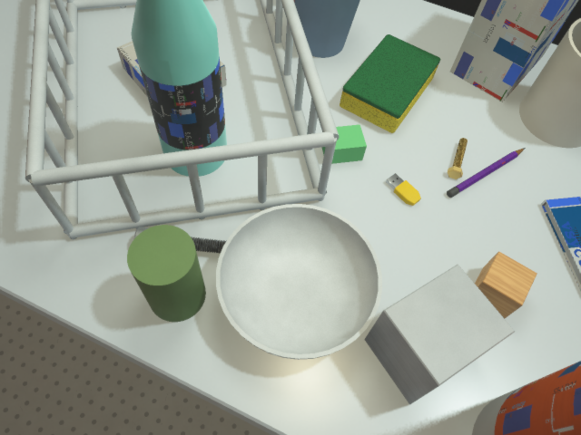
How far is the sponge at pixel column 388, row 82 from where the picture was taken in millimetres? Leave out the unit.
Answer: 488
how far between the box at pixel column 436, row 333 and the sponge at pixel column 388, row 82
Give it in millimetres. Leave out the unit.
Answer: 269
Say the depth of the pencil at pixel column 483, row 173. Give it in millimetres. Leave out the unit.
Answer: 465
